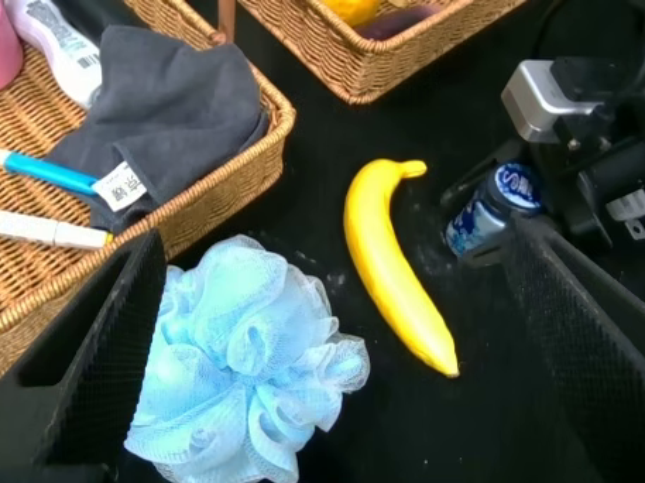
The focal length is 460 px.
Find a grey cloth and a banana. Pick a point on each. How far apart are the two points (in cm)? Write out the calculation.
Grey cloth: pixel (178, 117), depth: about 33.9 cm
Banana: pixel (404, 302), depth: about 33.0 cm
Difference across the image: about 21.5 cm
Depth difference = 33.9 - 33.0 = 0.9 cm
Total distance = sqrt(difference across the image^2 + depth difference^2) = sqrt(21.5^2 + 0.9^2) = 21.5 cm
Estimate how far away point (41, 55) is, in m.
0.393
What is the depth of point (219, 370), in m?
0.227
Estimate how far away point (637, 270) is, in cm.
40.4
